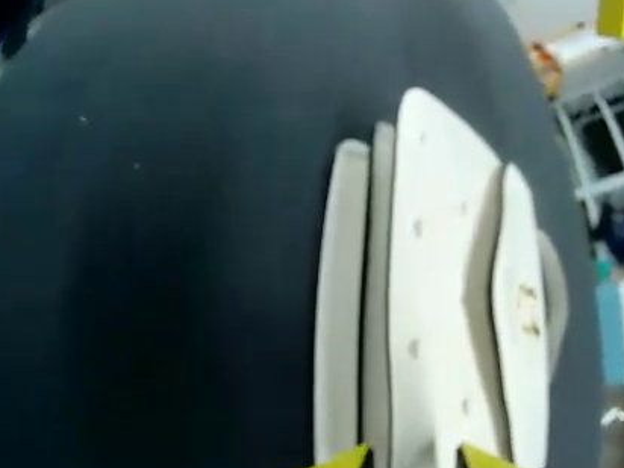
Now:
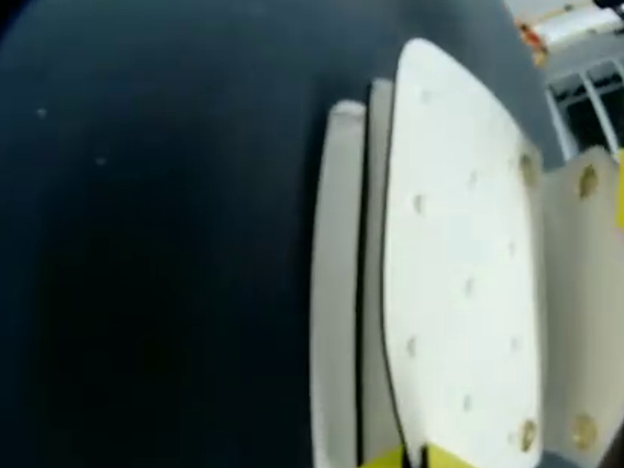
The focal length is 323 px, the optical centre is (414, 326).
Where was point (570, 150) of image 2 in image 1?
[586, 171]
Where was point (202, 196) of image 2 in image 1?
[228, 220]
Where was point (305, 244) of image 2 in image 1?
[315, 264]
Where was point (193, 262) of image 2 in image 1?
[219, 276]
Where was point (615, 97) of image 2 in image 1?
out of view
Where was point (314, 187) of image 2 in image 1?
[324, 213]
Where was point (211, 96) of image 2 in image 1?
[234, 131]
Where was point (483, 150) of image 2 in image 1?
[473, 179]
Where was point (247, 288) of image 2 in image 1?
[265, 299]
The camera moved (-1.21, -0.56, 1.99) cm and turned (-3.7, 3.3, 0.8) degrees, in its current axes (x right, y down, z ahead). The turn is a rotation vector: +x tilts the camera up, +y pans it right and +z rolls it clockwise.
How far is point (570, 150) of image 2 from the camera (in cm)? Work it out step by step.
Match in image 1: (586, 171)
Lens distortion: too large to triangulate
Depth ~ 262.2 cm
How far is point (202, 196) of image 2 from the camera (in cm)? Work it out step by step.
Match in image 1: (228, 220)
Lens distortion: too large to triangulate
Depth ~ 10.2 cm
